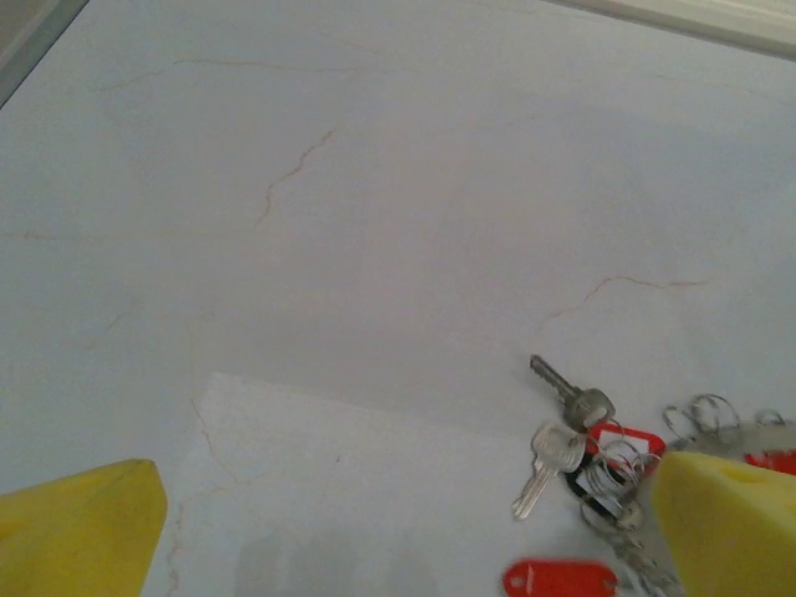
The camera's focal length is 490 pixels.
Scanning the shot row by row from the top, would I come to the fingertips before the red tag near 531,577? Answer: yes
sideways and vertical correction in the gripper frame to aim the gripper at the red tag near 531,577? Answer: 59 mm right, then 141 mm down
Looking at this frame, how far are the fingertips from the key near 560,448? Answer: ~187 mm
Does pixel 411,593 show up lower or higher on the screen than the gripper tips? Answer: lower
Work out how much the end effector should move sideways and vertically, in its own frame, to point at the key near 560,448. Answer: 82 mm right, then 110 mm down
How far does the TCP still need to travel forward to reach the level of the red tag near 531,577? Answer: ~77 mm
